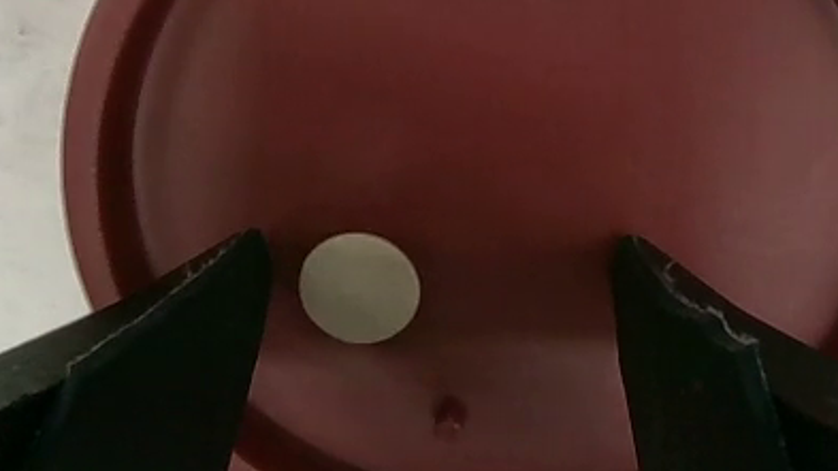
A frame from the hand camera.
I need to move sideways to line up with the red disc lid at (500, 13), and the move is 1.0cm right.
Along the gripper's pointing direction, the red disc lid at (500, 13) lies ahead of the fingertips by 2.0cm.
